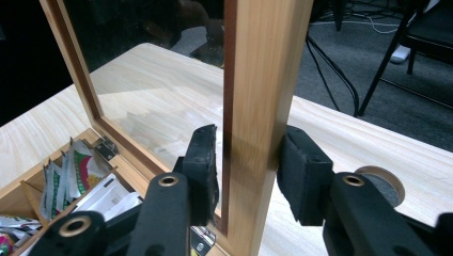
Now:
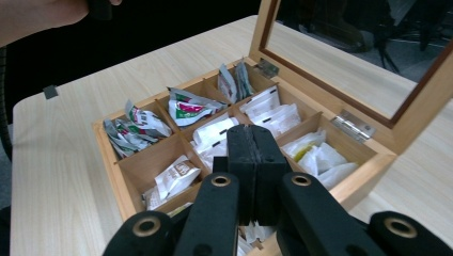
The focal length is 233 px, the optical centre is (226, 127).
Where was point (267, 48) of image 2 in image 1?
[103, 117]
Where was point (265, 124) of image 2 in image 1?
hidden
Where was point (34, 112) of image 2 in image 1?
out of view
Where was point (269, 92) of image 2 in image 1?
[103, 185]
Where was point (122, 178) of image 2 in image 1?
out of view
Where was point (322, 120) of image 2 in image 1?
hidden
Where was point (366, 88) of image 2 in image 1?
hidden
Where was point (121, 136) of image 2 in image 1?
out of view
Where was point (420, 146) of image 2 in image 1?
hidden
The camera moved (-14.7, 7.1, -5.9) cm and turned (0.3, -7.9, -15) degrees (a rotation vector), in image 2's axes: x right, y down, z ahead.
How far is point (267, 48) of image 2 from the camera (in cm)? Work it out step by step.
In image 1: (103, 117)
Lens distortion: small
With the camera's turn undone = (103, 117) rotated by (-0.3, 7.9, 15) degrees = (147, 93)
Parallax in x = 147 − 267 = -120 px
Pixels from centre = 147 − 226 = -79 px
Depth = (focal length × move right − pixels from centre × move ahead) / parallax = (233 × (-14.7) − (-79) × (-5.9)) / (-120) = (-3425.1 − 466.1) / (-120) = -3891.2 / (-120) = 32.4 cm
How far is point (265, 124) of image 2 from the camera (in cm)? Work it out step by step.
In image 1: hidden, so can't triangulate
Depth by eye ≈ 26.0 cm
